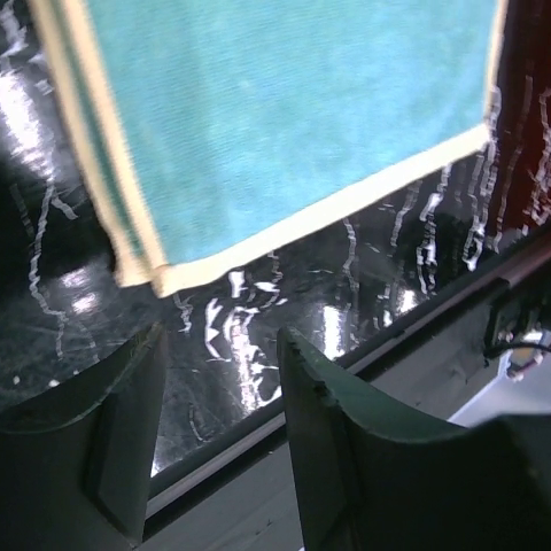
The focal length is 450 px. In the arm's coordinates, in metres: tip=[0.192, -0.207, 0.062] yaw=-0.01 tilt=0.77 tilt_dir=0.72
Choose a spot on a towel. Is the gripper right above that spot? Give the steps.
Towel: at (234, 125)
Where the gripper would land: (160, 293)
Error right in the image ≈ 0.034 m
Error up in the image ≈ 0.064 m
Image right, in the arm's axes = (cos(yaw), sin(yaw)) = (cos(-0.01), sin(-0.01)) = (1.000, -0.010)
Image up, in the arm's axes = (-sin(yaw), cos(yaw)) = (0.010, 1.000)
Move = error right * image right + error up * image up = 0.034 * (1.000, -0.010) + 0.064 * (0.010, 1.000) = (0.035, 0.064) m
Goal = tip + move = (0.192, -0.207) + (0.035, 0.064) = (0.227, -0.143) m
Length of the move = sqrt(0.035^2 + 0.064^2) = 0.073 m
Lined up (within 0.02 m)? 0.073 >= 0.02, so no
